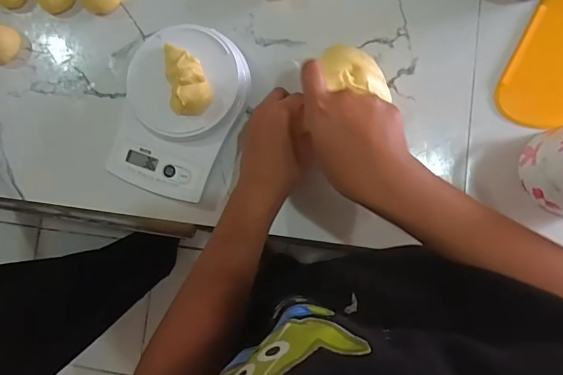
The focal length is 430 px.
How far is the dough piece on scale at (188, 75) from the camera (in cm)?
45.5
